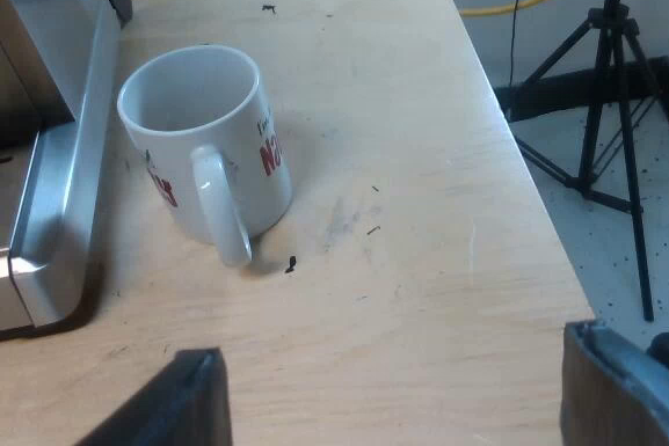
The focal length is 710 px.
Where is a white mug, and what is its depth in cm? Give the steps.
Position in the image: (209, 145)
Edges: (169, 53), (260, 234)
Size in the image = √((260 - 169)² + (234 - 53)²) = 203 px
Physical size ≈ 12.2 cm
Depth = focal length · physical size / size in the image = 710 · 12.2 / 203 = 42.7 cm
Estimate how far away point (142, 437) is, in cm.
8.5
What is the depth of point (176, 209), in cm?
43.3
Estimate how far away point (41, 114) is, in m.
0.458
